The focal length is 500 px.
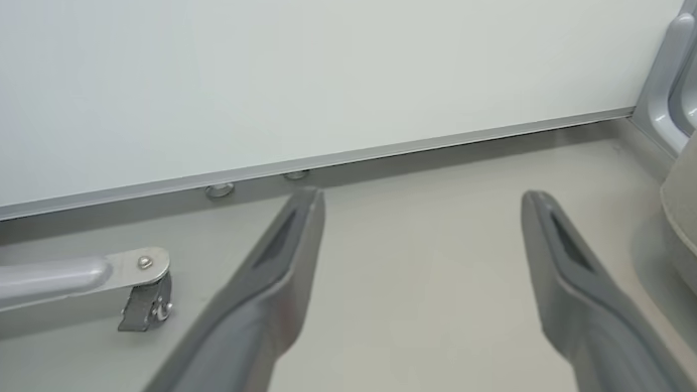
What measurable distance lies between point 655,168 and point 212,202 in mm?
684

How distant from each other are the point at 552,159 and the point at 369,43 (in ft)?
1.26

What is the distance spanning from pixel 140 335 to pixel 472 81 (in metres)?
0.49

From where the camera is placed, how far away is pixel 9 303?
50.2cm

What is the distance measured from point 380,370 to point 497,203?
0.30 meters

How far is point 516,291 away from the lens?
1.919ft

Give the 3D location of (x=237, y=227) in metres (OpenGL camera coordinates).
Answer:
(-0.144, -0.040, -0.672)

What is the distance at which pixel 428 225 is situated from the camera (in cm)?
66.7

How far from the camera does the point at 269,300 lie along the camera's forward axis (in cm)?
8.2

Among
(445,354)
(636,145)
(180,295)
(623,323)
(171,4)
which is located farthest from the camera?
(636,145)

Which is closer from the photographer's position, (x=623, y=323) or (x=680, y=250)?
(x=623, y=323)

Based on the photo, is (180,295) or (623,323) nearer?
(623,323)

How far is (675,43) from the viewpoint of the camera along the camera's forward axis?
0.65 meters

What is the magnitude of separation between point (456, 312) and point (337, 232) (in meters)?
0.19

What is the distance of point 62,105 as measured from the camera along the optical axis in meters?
0.52

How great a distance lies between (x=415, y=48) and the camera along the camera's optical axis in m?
0.57

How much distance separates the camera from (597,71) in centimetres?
66.2

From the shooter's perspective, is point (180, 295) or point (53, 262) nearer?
point (53, 262)

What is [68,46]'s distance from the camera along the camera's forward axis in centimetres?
48.2

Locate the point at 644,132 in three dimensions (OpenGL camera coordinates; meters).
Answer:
(0.468, 0.100, -0.724)

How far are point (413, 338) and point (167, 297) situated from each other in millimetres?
273

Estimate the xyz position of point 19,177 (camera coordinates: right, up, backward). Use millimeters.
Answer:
(-355, 20, -568)

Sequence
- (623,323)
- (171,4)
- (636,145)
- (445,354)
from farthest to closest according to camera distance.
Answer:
1. (636,145)
2. (445,354)
3. (171,4)
4. (623,323)
